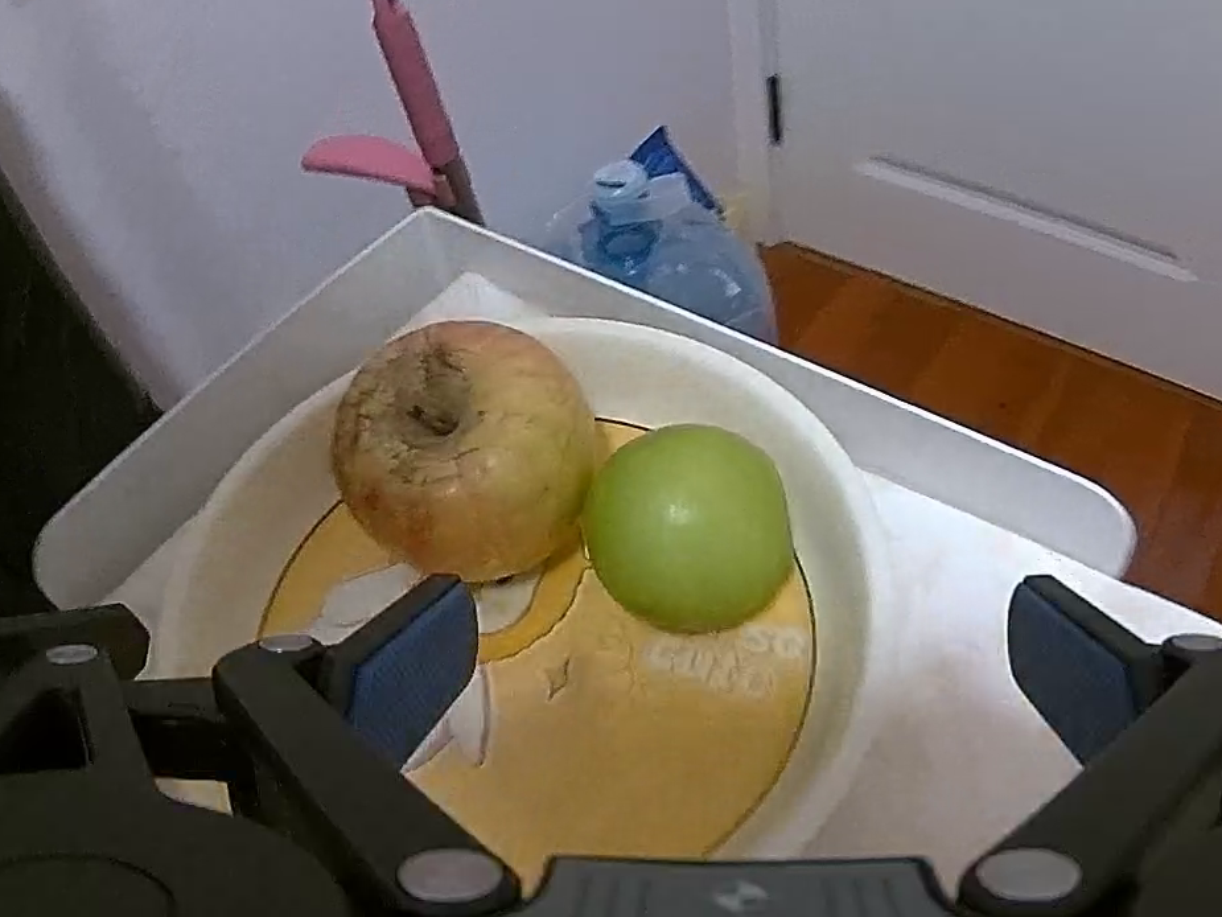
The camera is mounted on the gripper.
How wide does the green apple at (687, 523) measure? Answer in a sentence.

To fit around the green apple at (687, 523), the fingers should spread 5.4 cm.

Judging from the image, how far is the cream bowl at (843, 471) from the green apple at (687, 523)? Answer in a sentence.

The 3D distance between the cream bowl at (843, 471) and the green apple at (687, 523) comes to 4.8 cm.

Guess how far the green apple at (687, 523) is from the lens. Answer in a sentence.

The camera is separated from the green apple at (687, 523) by 23.5 cm.

